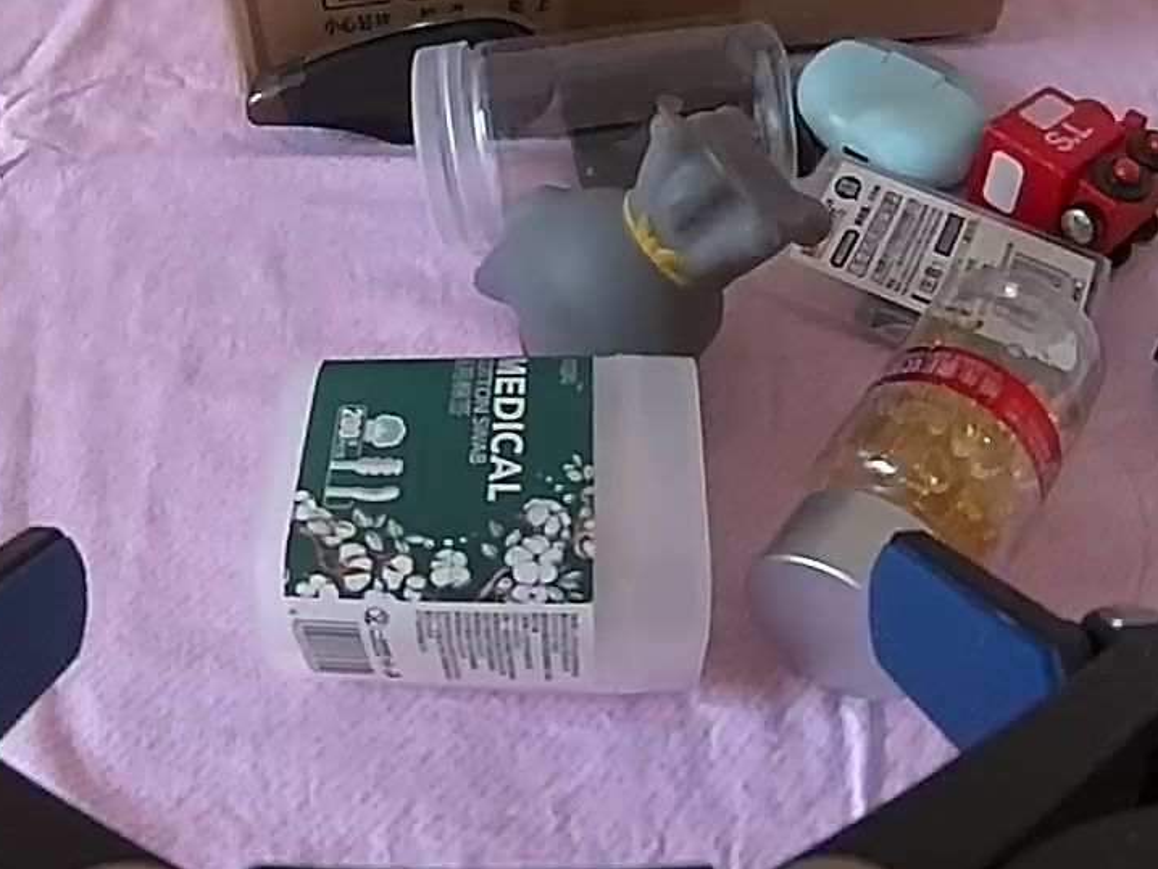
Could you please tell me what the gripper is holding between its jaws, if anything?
Nothing; the jaws are open.

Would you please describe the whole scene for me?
Several small items lie on a pink cloth, including a cotton swab tub with a green label, a grey toy animal with a yellow band at its neck, and a clear bottle of golden capsules. Behind them are an empty clear jar, a dark object, a light blue case, a flat labelled package, a red toy vehicle and part of a cardboard box. Blue-tipped gripper jaws reach in from the left and right edges.

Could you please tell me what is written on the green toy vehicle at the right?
The toy vehicle at the right is red, not green, and the white lettering on it isn't clear enough to read with certainty.

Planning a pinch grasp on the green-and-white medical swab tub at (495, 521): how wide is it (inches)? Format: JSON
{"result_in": 3.0}

